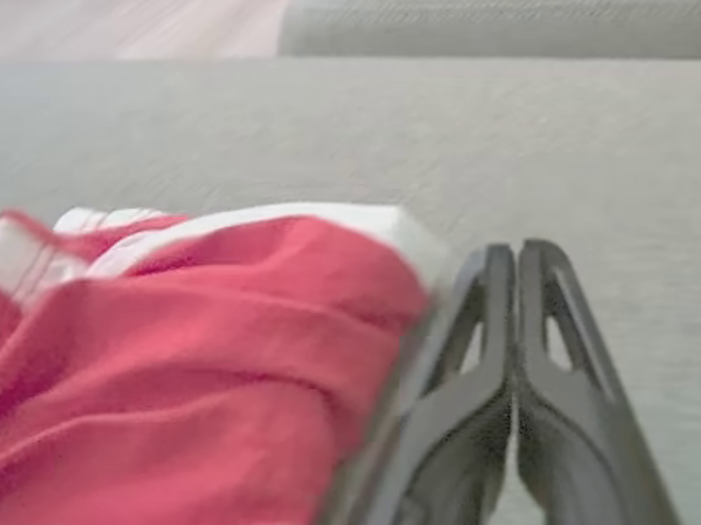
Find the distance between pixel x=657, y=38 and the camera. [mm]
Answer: 491
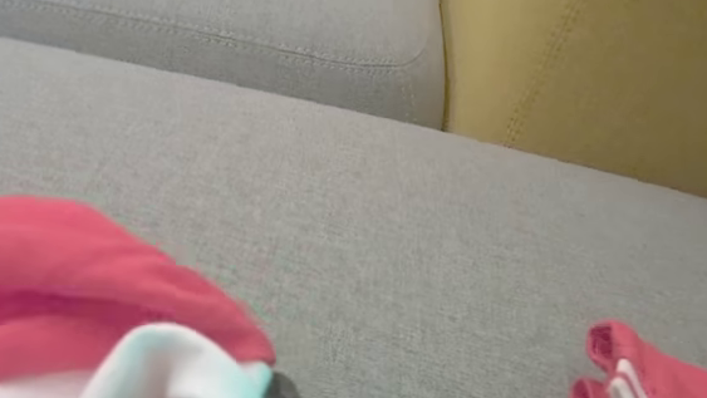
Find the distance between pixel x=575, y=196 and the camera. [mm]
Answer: 346
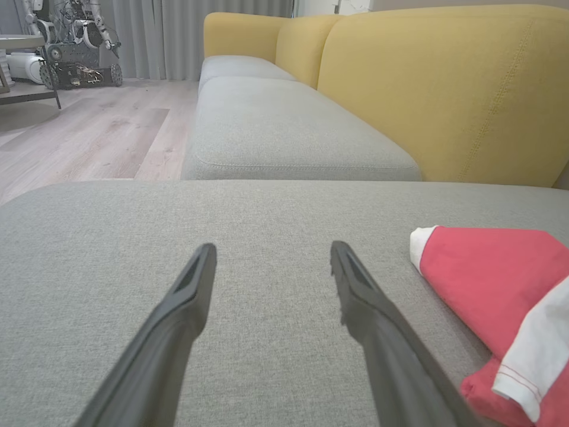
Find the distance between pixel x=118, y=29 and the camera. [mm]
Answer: 2953
